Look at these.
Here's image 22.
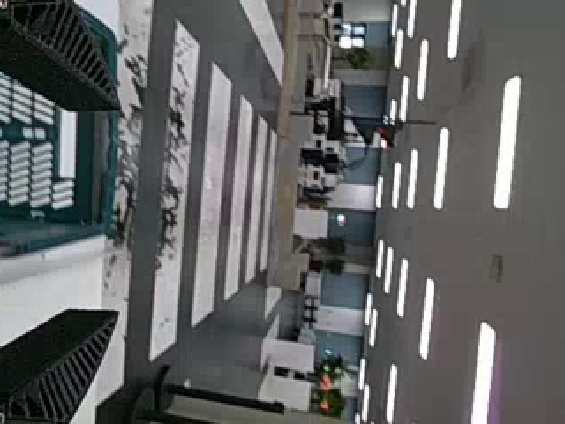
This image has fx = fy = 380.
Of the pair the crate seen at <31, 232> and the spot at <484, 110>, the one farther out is the spot at <484, 110>.
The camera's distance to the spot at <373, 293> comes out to 13.45 metres.
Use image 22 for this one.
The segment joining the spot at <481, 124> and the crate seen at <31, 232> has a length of 5.25 metres.
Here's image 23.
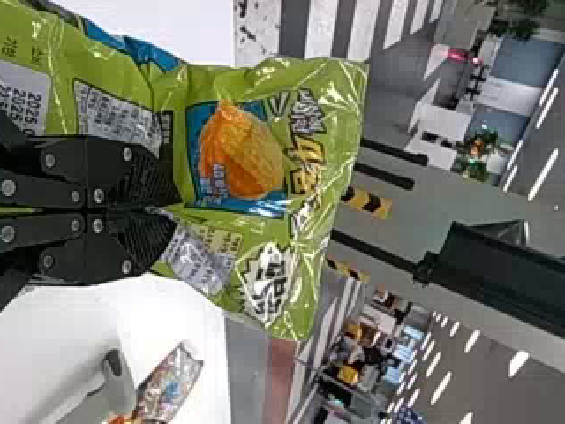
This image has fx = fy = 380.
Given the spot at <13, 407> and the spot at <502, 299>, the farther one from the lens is the spot at <502, 299>.
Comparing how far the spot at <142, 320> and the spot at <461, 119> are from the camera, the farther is the spot at <461, 119>.
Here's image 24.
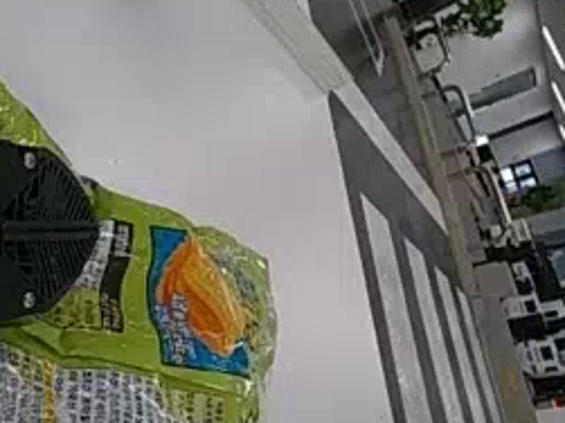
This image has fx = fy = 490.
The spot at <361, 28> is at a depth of 5.98 metres.
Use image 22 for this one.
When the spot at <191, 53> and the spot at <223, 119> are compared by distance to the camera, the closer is the spot at <191, 53>.
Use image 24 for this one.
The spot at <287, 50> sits 0.63 metres from the camera.
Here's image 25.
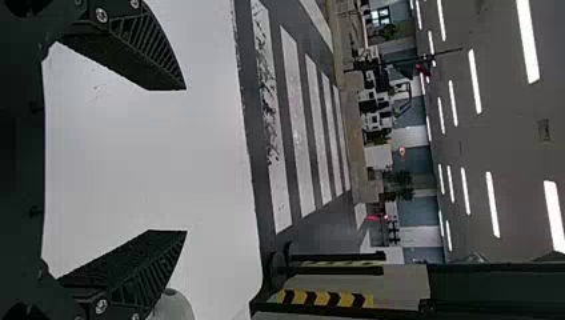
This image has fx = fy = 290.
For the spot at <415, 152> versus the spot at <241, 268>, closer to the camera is the spot at <241, 268>.
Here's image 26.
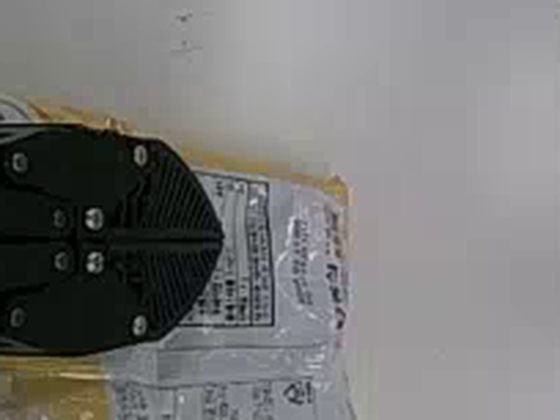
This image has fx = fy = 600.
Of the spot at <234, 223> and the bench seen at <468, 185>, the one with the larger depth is the bench seen at <468, 185>.
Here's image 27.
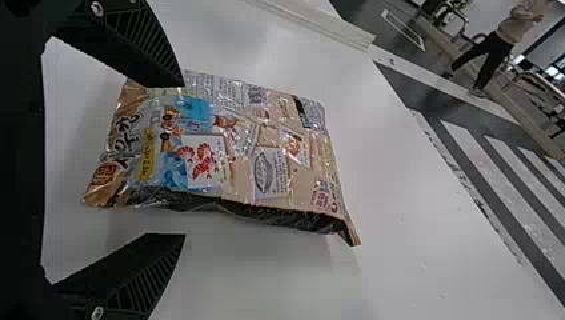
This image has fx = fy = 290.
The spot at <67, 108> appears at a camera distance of 0.23 metres.
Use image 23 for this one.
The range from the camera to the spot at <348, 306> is 8.70 metres.
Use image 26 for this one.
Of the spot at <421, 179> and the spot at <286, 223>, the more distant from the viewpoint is the spot at <421, 179>.
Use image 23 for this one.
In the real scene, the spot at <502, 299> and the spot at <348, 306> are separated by 7.42 metres, point to point.
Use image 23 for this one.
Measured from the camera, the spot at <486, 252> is 1.57 metres away.
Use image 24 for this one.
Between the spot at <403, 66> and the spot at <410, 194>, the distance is 3.41 metres.
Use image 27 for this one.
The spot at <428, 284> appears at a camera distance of 0.30 metres.
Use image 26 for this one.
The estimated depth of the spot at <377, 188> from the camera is 0.34 metres.
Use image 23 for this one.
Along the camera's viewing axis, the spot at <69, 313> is 0.51 metres out.
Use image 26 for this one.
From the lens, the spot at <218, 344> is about 0.26 metres away.
